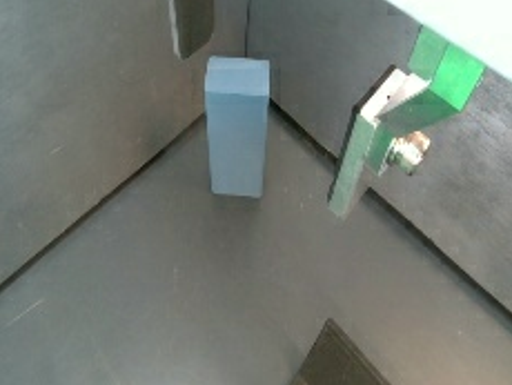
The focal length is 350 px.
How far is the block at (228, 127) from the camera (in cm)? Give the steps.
Actual size ≈ 4.7 cm
Opposite edges: (208, 127), (266, 127)
Size in pixels = 266 - 208 = 58 px
Depth = focal length · actual size / size in pixels = 350 · 4.7 / 58 = 28.4 cm
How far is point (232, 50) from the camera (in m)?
0.398
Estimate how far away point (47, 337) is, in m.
0.278
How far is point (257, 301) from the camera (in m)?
0.294
